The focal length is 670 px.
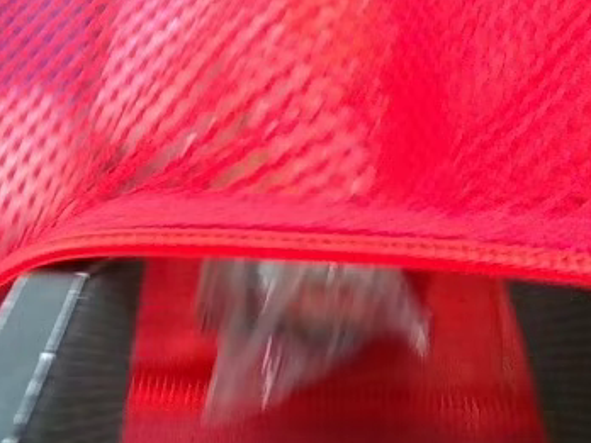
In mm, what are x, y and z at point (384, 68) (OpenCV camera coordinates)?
(14, -24, 105)

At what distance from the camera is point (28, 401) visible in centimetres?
6.0

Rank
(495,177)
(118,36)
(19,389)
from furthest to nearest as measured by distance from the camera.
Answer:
(118,36) → (495,177) → (19,389)

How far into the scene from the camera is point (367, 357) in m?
0.10

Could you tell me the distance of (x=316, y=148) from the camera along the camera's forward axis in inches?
3.98

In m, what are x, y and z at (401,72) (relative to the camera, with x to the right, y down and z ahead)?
(0.016, -0.023, 0.105)

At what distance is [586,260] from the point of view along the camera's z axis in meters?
0.07

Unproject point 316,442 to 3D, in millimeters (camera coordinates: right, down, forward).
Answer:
(3, 35, 107)

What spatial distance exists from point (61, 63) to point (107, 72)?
0.01 metres

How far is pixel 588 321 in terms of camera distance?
7.4cm

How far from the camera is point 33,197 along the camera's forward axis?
120mm

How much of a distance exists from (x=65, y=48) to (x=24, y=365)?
0.276 feet

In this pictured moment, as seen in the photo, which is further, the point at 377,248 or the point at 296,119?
the point at 296,119

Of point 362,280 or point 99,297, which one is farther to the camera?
point 362,280

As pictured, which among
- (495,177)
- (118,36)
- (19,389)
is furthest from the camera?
(118,36)

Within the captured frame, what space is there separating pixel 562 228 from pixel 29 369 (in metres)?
0.06

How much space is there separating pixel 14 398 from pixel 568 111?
0.08 m

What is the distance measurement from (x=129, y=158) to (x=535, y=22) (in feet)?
0.23

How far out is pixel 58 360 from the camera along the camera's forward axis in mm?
64

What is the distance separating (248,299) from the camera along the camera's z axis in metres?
0.10

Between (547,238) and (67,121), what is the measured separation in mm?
90

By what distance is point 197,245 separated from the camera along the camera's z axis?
0.238 ft

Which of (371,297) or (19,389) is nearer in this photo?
(19,389)
